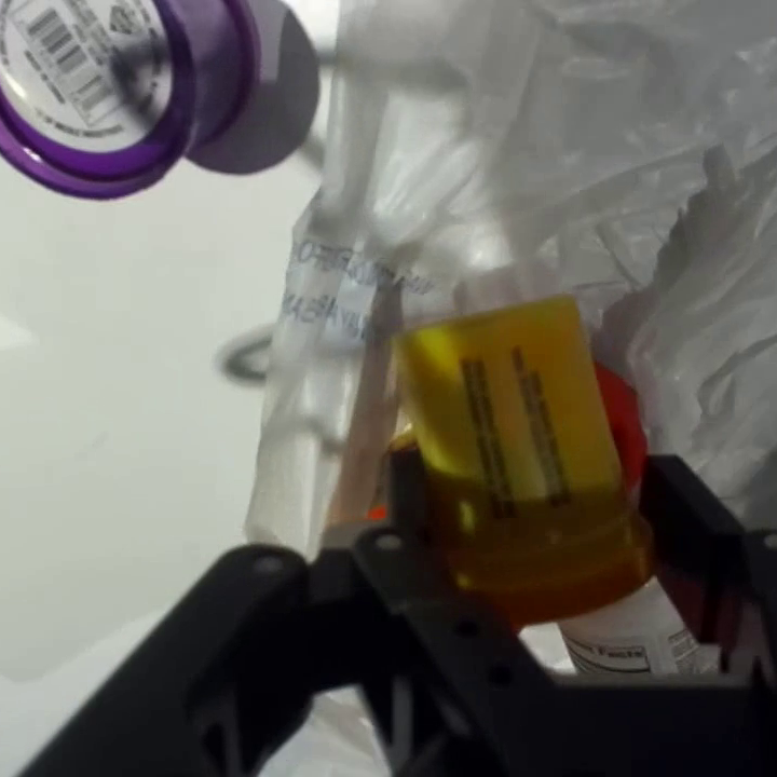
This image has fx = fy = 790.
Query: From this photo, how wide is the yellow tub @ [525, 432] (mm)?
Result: 37
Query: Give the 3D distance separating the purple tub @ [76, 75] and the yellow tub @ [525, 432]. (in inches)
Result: 4.2
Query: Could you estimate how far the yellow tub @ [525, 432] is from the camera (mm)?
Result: 150
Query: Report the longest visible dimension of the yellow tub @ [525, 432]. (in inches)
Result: 2.3
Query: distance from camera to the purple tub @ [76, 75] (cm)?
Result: 14.9
